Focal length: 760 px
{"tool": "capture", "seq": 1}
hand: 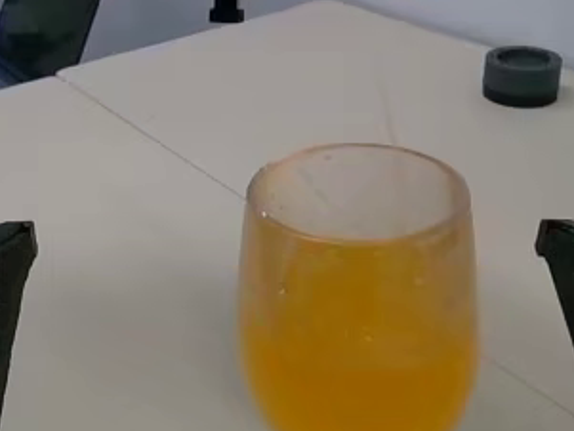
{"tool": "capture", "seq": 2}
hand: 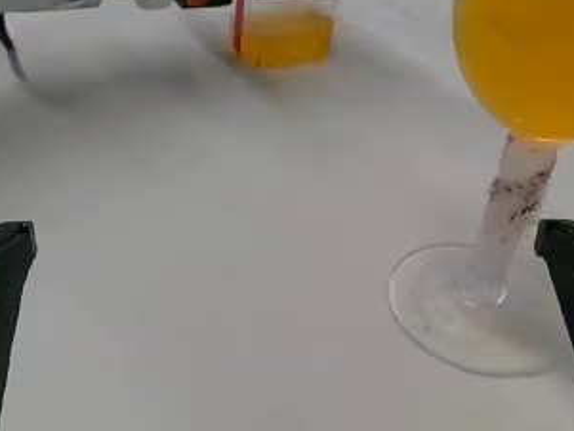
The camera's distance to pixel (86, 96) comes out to 39 cm.
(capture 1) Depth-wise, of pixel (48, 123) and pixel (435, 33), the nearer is pixel (48, 123).
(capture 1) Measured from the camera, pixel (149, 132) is 63 cm away.
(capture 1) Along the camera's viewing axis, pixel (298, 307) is 20 cm out.
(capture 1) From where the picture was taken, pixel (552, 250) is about 10 cm away.
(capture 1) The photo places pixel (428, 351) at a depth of 20 cm.
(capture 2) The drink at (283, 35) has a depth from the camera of 41 cm.
